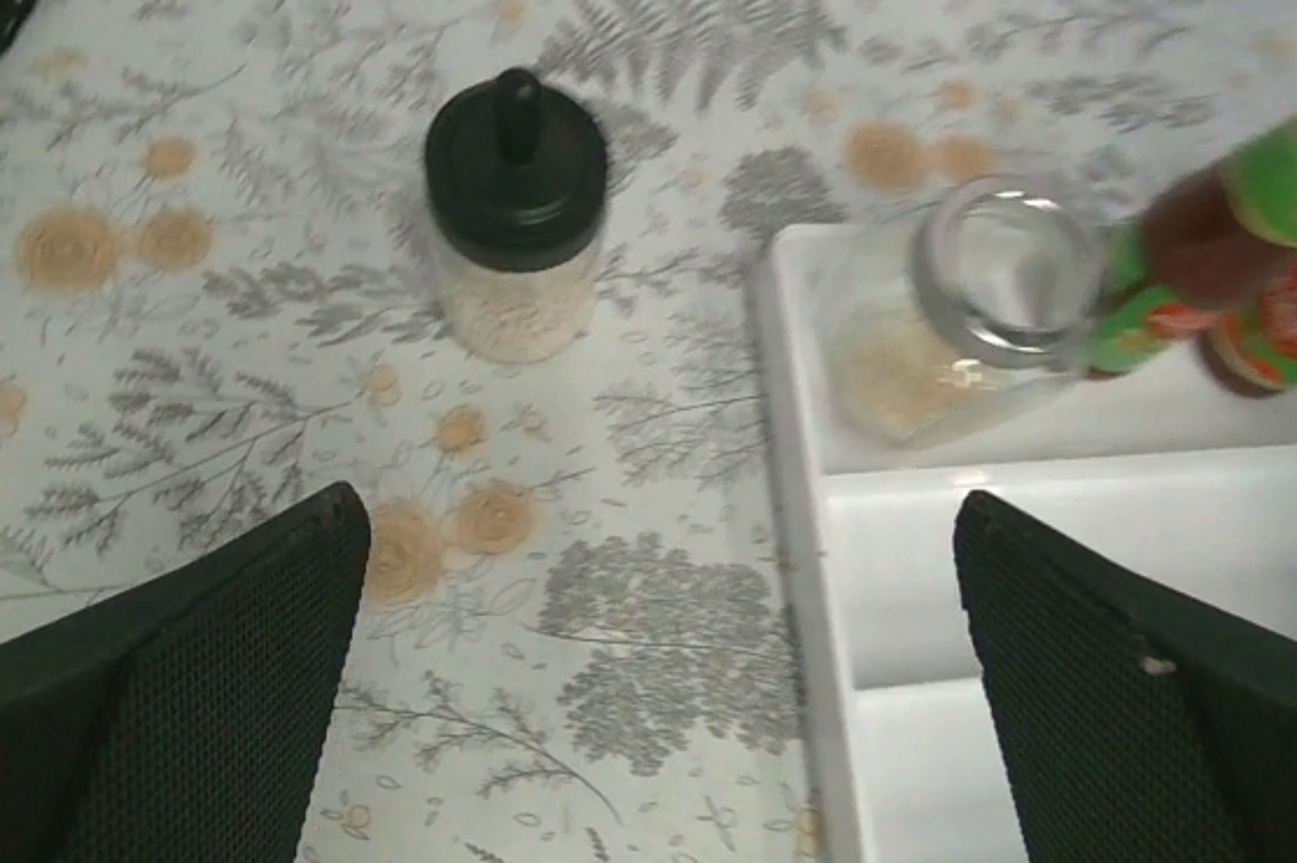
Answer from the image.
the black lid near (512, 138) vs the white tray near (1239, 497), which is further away The white tray
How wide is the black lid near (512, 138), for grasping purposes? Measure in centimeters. 5.7 centimeters
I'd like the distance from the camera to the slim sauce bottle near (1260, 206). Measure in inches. 13.1 inches
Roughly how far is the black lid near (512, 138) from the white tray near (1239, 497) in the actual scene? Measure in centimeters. 35.8 centimeters
